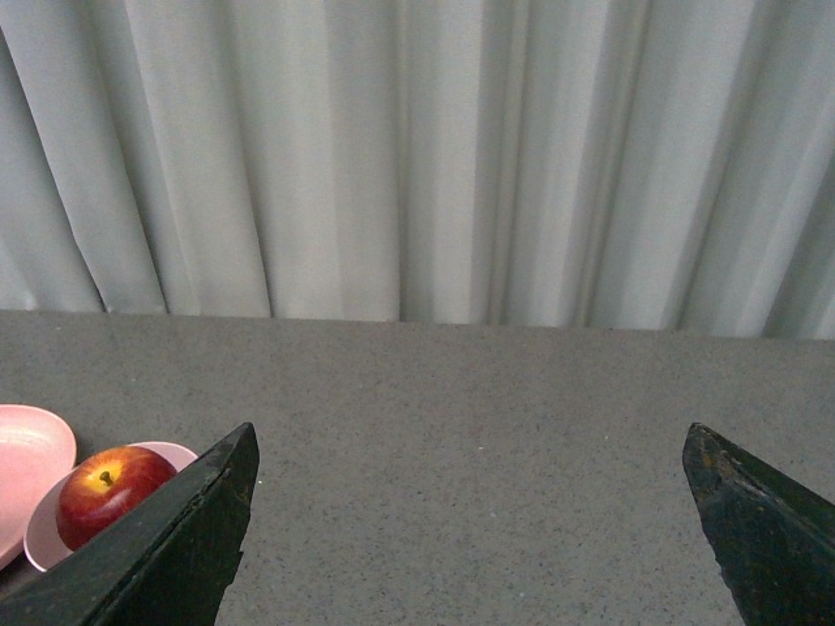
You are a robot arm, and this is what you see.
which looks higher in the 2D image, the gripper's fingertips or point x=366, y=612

the gripper's fingertips

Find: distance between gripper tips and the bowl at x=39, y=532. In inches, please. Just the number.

16.1

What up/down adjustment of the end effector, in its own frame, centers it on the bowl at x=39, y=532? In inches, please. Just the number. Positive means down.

9.8

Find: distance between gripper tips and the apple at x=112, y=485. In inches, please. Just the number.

13.2

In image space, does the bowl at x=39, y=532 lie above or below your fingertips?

below

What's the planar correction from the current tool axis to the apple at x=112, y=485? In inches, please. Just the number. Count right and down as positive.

-8.4, 7.8

